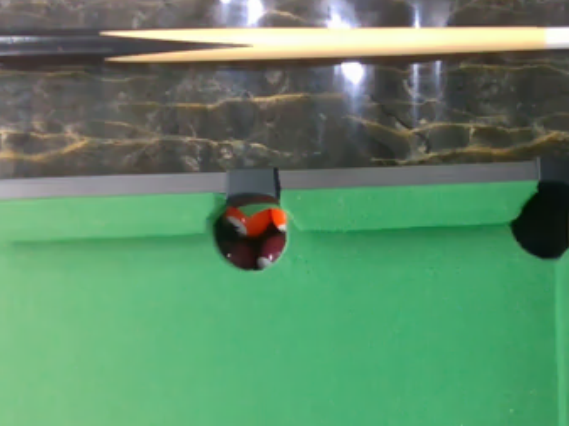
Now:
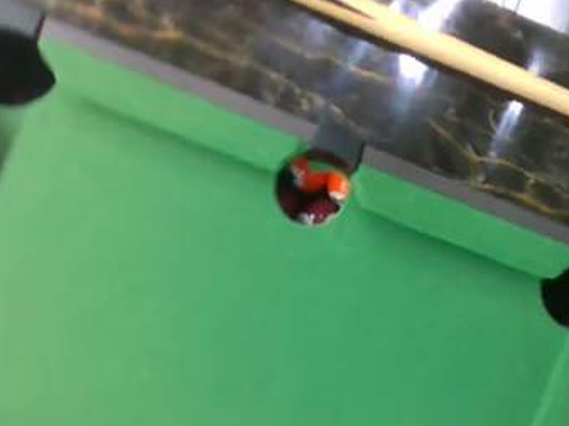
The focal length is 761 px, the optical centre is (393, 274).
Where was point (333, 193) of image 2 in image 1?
[281, 226]
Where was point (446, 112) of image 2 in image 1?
[362, 101]
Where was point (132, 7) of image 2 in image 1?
[35, 134]
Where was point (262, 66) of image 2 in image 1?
[173, 136]
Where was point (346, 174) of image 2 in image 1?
[278, 205]
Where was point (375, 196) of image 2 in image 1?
[307, 215]
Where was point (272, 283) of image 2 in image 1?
[252, 336]
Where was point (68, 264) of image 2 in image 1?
[61, 396]
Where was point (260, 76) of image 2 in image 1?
[175, 146]
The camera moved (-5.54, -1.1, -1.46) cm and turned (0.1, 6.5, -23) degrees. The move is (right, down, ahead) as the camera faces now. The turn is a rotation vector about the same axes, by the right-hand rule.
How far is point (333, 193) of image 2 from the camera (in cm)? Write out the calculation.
Same point in image 1: (281, 226)
Lens distortion: small
Without the rotation = (281, 226) rotated by (-0.1, -6.5, 23) degrees = (222, 168)
Shift in x = 222 - 333 = -111 px
Pixels from centre = 222 - 393 = -171 px
Depth = (focal length × move right - pixels from centre × move ahead) / shift = (761 × (-5.54) - (-171) × (-1.46)) / (-111) = (-4215.94 - 249.66) / (-111) = -4465.6 / (-111) = 40.2 cm
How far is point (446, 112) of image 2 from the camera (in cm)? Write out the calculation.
Same point in image 1: (362, 101)
Lens distortion: small
Without the rotation = (362, 101) rotated by (-0.1, -6.5, 23) degrees = (348, 86)
Shift in x = 348 - 446 = -98 px
Pixels from centre = 348 - 393 = -45 px
Depth = (focal length × move right - pixels from centre × move ahead) / shift = (761 × (-5.54) - (-45) × (-1.46)) / (-98) = (-4215.94 - 65.7) / (-98) = -4281.64 / (-98) = 43.7 cm
